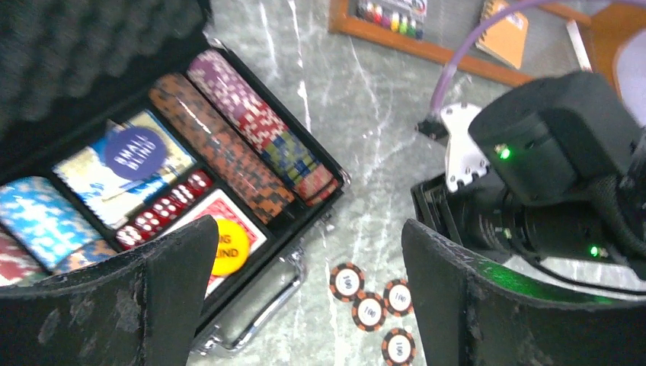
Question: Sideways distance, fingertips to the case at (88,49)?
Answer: left 7.0 in

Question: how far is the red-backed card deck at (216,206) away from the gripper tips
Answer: 7.0 in

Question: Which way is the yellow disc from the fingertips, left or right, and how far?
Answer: left 2.9 in

